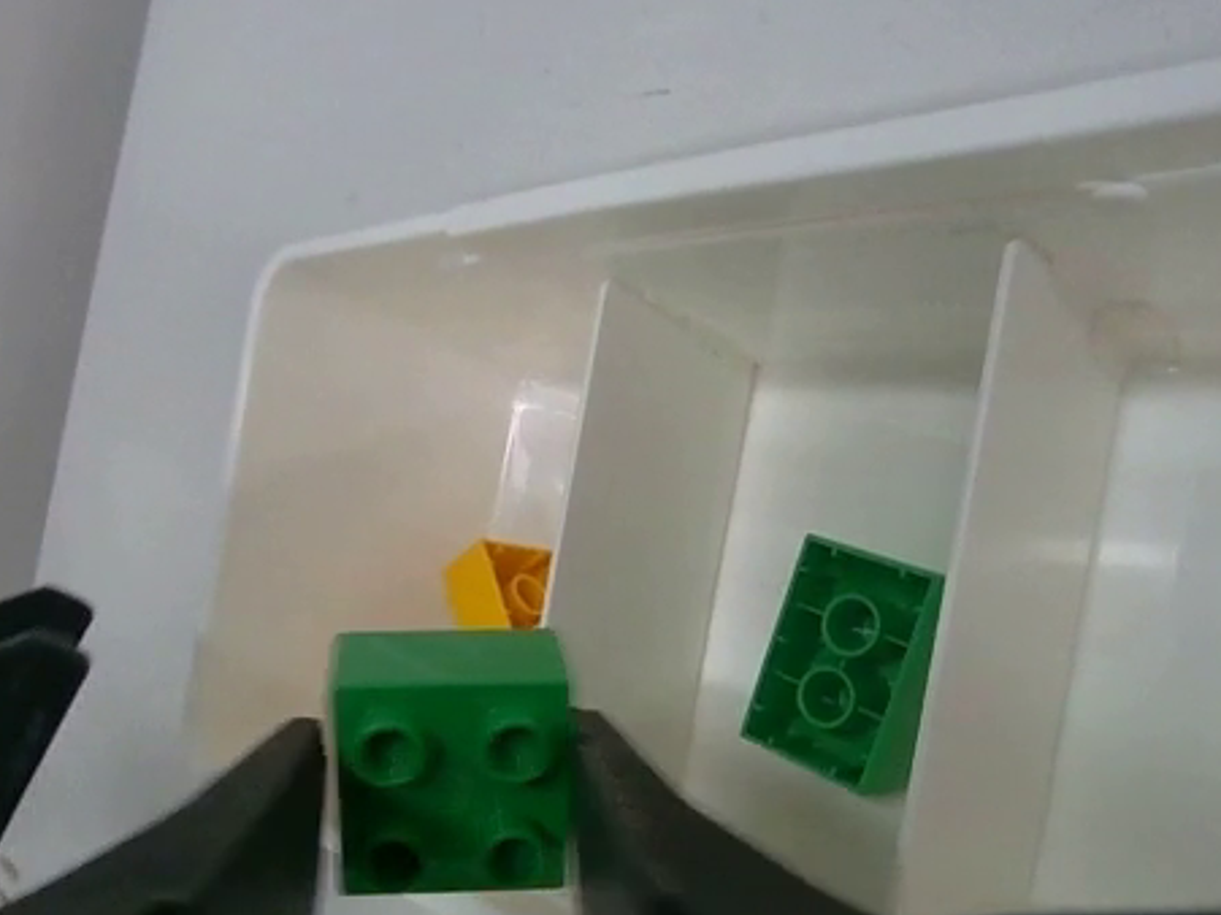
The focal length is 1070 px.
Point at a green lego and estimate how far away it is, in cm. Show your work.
Location: (453, 716)
Opposite edges: (450, 630), (455, 888)
Size in pixels = sqrt((455 - 450)^2 + (888 - 630)^2) = 258 px
Physical size: about 3.5 cm
Depth = focal length * physical size / size in pixels = 1070 * 3.5 / 258 = 14.5 cm
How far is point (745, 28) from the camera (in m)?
0.291
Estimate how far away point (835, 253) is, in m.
0.190
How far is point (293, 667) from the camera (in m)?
0.303
